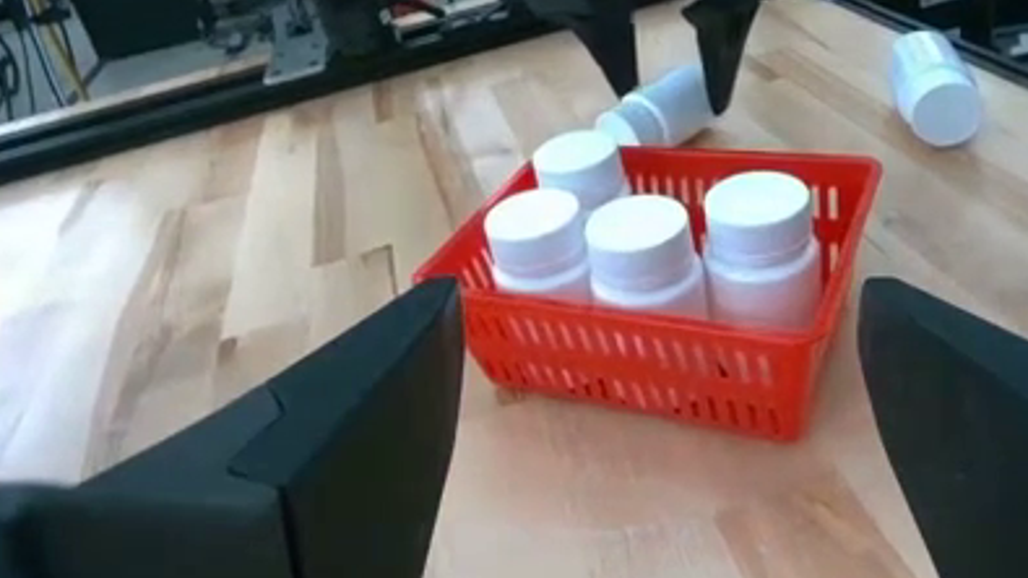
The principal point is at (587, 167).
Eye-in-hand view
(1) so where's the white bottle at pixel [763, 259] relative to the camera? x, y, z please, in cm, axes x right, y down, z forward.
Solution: 5.8, 3.0, 27.9
